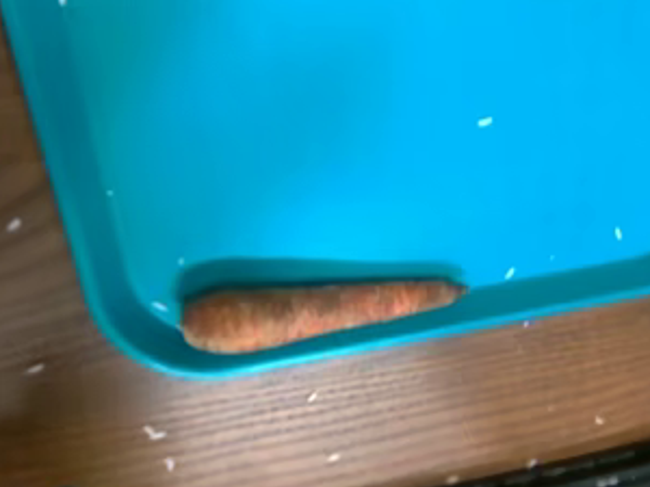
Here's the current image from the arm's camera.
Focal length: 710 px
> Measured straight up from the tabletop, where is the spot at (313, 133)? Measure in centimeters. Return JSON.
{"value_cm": 0.0}
